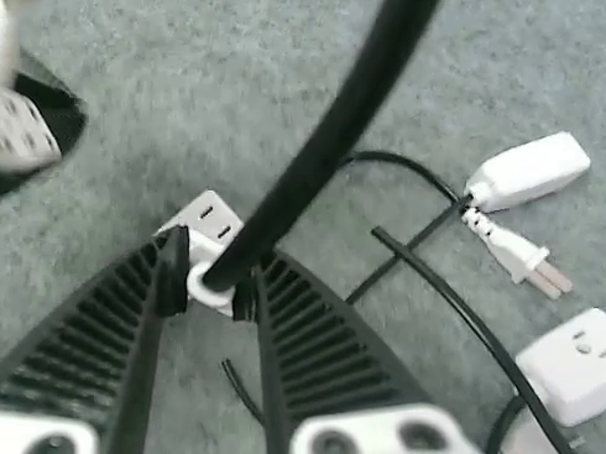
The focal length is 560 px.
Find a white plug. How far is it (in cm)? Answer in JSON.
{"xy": [538, 168], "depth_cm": 26.6}
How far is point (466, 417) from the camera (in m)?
0.240
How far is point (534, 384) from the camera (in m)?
0.229
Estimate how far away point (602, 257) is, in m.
0.278
